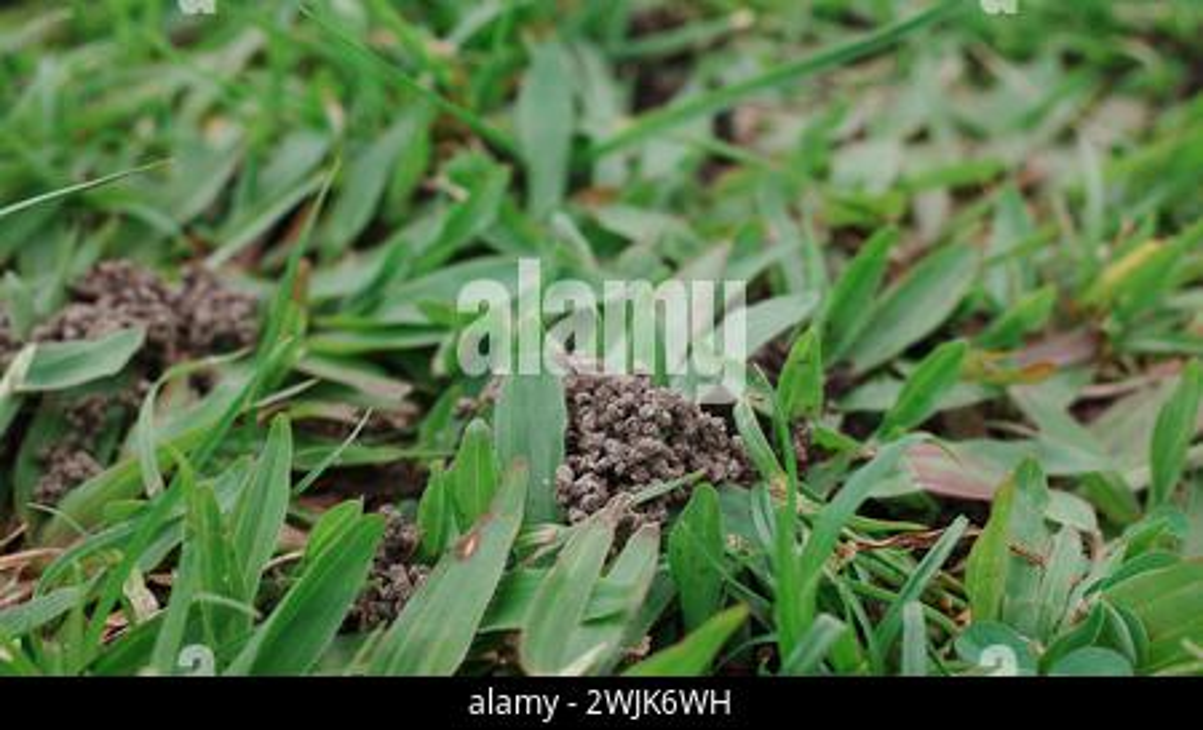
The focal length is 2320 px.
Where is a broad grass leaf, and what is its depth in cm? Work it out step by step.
Pixel: (455, 592)
Opposite edges: (402, 675), (527, 471)
Size in pixels = √((527 - 402)² + (675 - 471)²) = 239 px
Physical size ≈ 4.5 cm
Distance = focal length × physical size / size in pixels = 2320 × 4.5 / 239 = 43.7 cm
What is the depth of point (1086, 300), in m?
0.541
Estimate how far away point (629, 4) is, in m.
0.641
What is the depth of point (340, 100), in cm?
59.6
